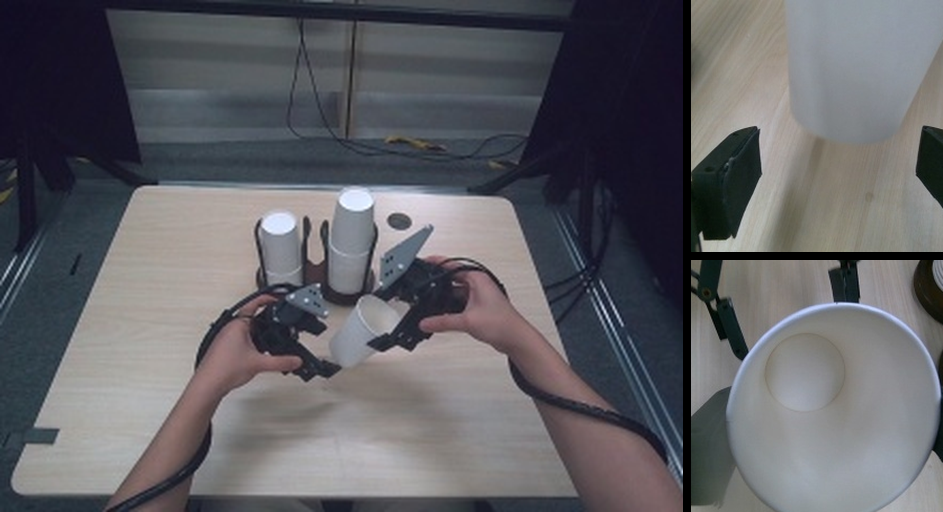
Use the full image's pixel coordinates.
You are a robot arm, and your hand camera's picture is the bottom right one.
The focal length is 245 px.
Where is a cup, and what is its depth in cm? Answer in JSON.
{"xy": [830, 412], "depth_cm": 15.2}
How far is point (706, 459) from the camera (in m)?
0.065
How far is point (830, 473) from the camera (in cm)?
9.7
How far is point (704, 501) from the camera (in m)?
0.068
